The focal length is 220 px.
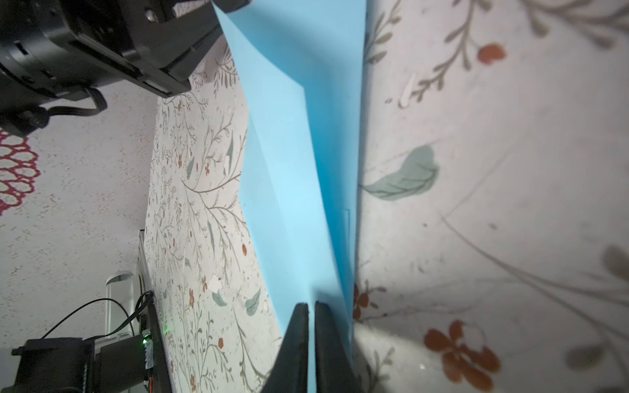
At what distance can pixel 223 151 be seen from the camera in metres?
0.188

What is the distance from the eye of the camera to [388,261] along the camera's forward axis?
7.7 cm

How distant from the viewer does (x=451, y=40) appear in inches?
2.58

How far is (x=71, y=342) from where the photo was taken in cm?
28.0

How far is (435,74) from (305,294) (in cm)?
9.6

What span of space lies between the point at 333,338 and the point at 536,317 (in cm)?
5.3

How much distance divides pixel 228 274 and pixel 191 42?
15.9 cm

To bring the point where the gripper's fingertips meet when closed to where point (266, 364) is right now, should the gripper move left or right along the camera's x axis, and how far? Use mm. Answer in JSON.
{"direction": "left", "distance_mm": 26}

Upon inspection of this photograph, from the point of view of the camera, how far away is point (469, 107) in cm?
6.2

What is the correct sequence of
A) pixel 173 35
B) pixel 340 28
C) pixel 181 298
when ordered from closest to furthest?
pixel 340 28 < pixel 173 35 < pixel 181 298

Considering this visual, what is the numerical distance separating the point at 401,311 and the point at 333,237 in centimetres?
3.3

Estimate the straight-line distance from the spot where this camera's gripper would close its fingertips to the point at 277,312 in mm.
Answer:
35

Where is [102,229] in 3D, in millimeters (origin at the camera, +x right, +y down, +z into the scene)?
(-486, 84, 506)

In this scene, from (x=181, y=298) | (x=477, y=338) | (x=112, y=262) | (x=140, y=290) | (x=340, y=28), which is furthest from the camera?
(x=112, y=262)

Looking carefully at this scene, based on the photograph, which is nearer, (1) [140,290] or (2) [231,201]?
(2) [231,201]

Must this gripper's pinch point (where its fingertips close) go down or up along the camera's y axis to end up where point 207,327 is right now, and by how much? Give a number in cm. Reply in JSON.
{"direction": "down", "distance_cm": 6.6}

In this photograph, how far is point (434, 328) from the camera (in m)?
0.066

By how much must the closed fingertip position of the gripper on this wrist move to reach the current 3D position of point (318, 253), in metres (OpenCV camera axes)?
(0.003, -0.026, -0.003)

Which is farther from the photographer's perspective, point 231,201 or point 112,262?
point 112,262

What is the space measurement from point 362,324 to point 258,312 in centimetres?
7.9

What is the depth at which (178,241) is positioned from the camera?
286 mm

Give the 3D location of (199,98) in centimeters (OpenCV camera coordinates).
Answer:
(-12.6, -9.5, 24.2)

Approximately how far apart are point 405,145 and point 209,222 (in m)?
0.188

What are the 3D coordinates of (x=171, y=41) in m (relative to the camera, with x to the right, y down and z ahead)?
(-0.091, -0.090, 0.141)

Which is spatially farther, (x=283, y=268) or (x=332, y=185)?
(x=283, y=268)

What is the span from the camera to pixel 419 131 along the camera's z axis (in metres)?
0.071

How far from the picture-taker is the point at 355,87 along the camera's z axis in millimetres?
86
